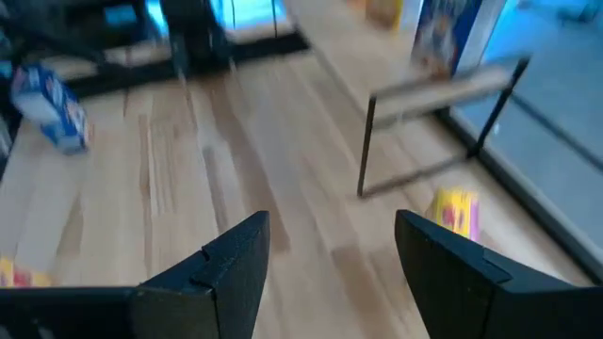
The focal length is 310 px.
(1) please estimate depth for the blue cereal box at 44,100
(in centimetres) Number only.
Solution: 44.7
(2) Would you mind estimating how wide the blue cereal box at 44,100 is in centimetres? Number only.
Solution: 7.8
